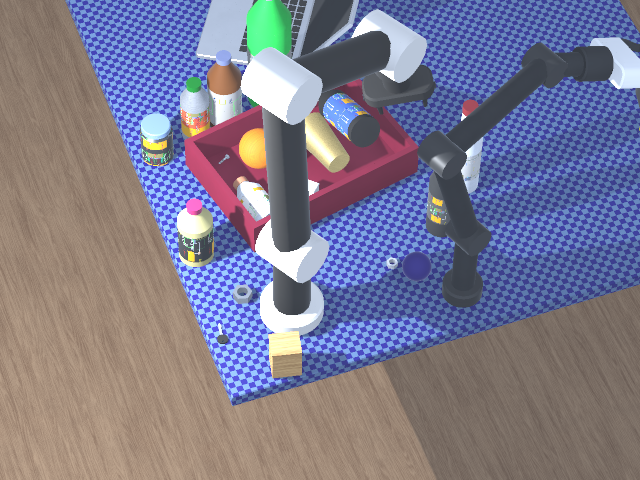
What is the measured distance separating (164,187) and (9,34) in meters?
1.354

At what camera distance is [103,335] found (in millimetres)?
5017

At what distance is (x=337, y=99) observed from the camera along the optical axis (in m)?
4.358

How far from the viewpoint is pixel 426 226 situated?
4321 millimetres

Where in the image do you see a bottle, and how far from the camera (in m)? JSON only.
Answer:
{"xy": [224, 89], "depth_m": 4.363}

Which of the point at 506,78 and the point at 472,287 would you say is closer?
the point at 472,287

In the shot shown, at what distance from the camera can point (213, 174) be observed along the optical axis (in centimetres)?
430.3

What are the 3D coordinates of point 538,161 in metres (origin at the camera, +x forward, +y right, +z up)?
(4.433, 0.436, 0.157)

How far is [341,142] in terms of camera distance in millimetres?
4452

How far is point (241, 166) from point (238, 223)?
0.165 m

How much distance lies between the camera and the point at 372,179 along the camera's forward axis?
4338 mm

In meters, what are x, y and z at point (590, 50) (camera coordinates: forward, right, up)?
(4.090, 0.498, 0.349)

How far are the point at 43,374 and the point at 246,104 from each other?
860mm

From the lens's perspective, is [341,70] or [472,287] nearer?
[341,70]

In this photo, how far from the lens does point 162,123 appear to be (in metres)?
4.352

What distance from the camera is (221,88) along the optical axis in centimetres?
436.1

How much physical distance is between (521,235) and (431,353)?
745 mm

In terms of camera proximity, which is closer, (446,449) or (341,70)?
(341,70)
